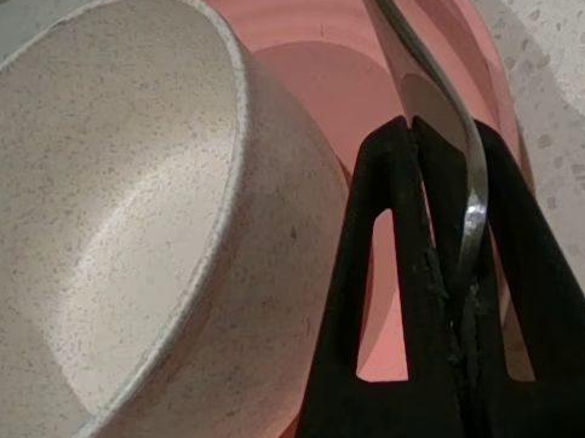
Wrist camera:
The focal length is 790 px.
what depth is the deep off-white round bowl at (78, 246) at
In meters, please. Depth: 0.221 meters.
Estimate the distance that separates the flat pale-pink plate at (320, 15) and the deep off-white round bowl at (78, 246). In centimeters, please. ~9.1 centimeters
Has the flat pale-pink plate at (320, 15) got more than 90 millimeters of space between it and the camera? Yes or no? yes
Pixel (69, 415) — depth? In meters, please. The depth is 0.199 meters.
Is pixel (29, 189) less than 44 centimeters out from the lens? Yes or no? yes
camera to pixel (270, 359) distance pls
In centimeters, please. Estimated at 14.6 centimeters.
